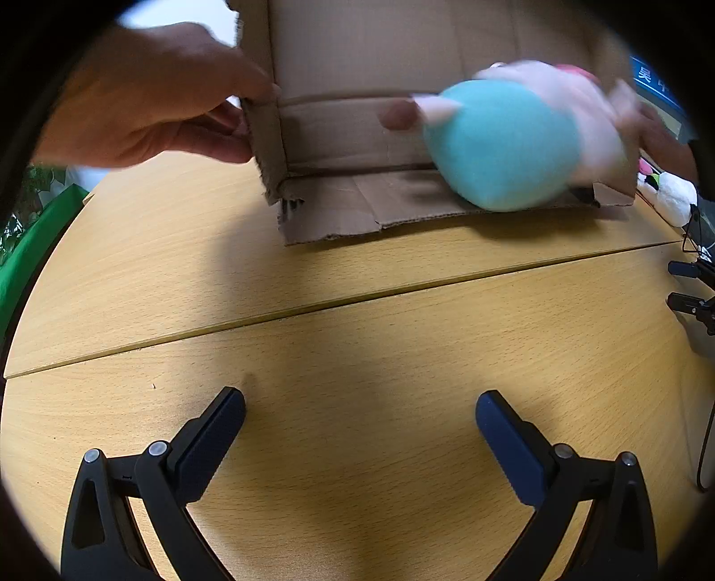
Q: Which has more distance from the camera: pixel (x=211, y=368) or pixel (x=342, y=503)?
A: Pixel (x=211, y=368), I'd say.
Q: What's nearer the camera in this picture, pixel (x=176, y=342) or pixel (x=335, y=490)?
A: pixel (x=335, y=490)
Q: Is it the case that pixel (x=329, y=419) is closer to the camera than pixel (x=394, y=261)?
A: Yes
Q: How far is pixel (x=329, y=419) to pixel (x=335, y=490)? I need it in inches.
A: roughly 1.2 in
Q: Depth to pixel (x=560, y=400), please. I need it in inches.
A: 4.1 in.
